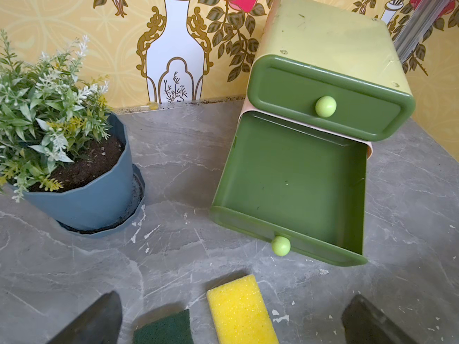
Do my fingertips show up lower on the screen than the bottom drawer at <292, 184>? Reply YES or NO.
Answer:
YES.
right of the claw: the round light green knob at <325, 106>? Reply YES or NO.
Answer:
YES
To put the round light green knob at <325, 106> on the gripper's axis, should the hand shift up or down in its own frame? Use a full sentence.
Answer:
In the gripper frame, pointing straight at the round light green knob at <325, 106> requires the gripper to move up.
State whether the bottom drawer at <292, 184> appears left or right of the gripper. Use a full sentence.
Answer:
Relative to the gripper, the bottom drawer at <292, 184> is on the right.
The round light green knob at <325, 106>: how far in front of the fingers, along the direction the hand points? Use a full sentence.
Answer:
The axial distance from the jaws to the round light green knob at <325, 106> is 224 mm.
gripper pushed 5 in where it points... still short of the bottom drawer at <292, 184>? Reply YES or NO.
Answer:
YES
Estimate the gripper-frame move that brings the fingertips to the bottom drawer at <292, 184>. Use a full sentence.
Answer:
In the end effector's frame, the offset from the fingertips to the bottom drawer at <292, 184> is 100 mm to the right, 89 mm down and 256 mm forward.
